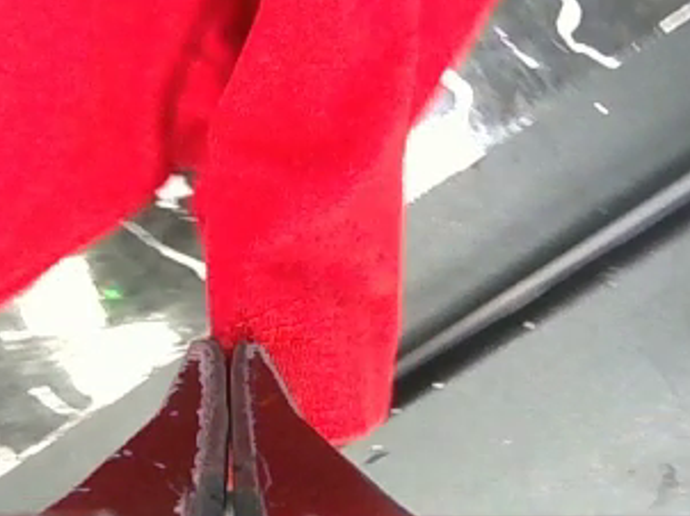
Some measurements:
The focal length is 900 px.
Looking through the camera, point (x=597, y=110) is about 0.22 m away.
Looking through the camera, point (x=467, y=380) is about 0.23 m away.
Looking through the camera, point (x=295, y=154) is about 0.17 m away.
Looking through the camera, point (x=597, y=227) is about 0.23 m away.
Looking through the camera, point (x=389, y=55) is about 0.18 m away.
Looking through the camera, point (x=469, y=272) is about 0.23 m away.
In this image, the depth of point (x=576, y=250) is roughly 0.23 m.
